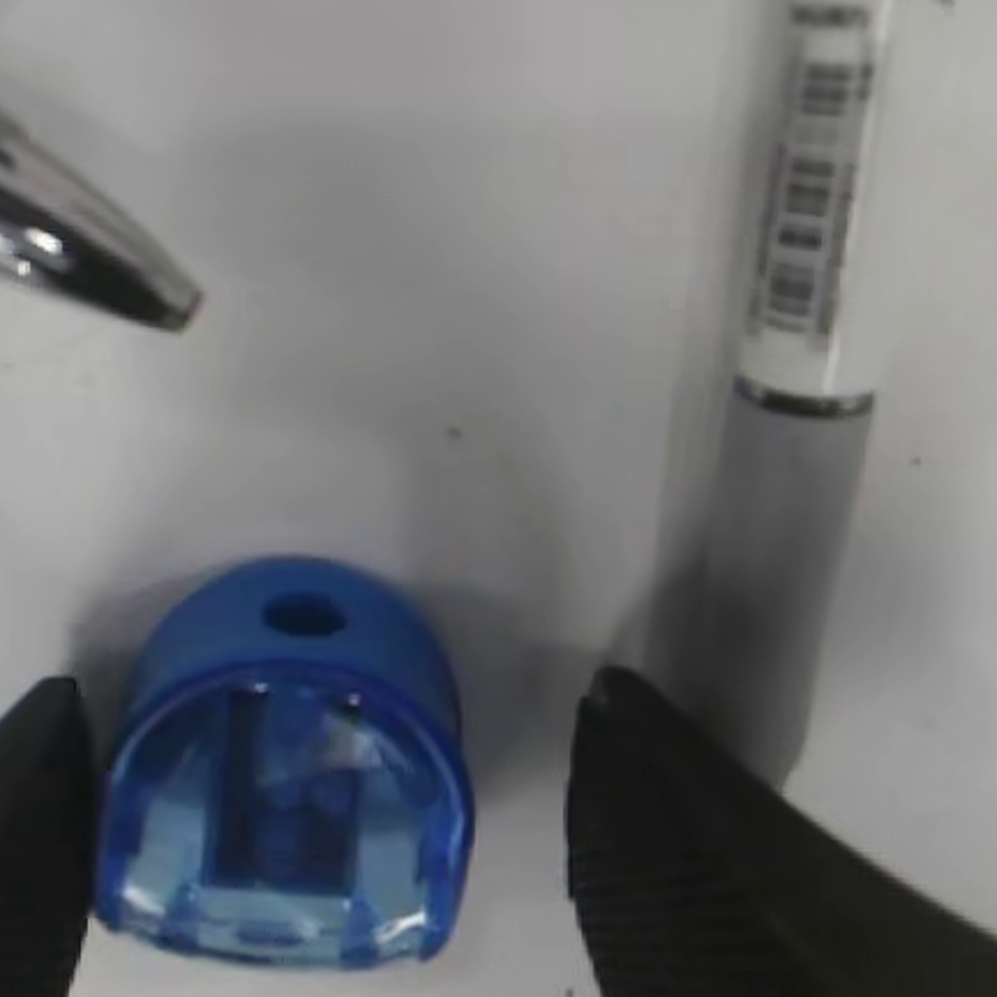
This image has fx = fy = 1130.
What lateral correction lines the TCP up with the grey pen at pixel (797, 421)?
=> Right: 40 mm
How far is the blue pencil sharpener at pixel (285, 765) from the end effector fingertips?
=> 16 mm
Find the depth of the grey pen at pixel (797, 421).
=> 97 mm
